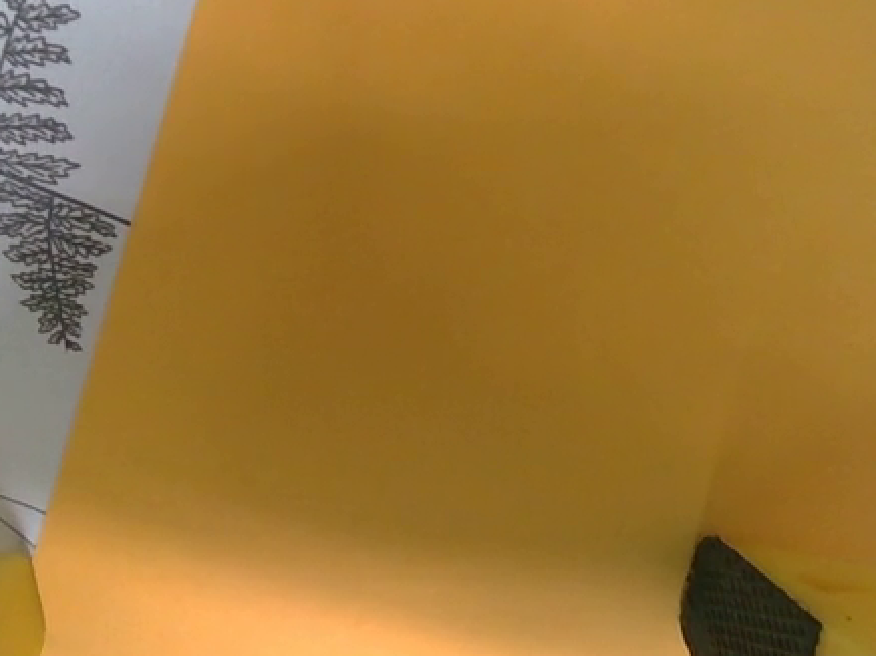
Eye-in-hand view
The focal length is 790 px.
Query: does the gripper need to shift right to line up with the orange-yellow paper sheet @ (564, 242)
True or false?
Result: True.
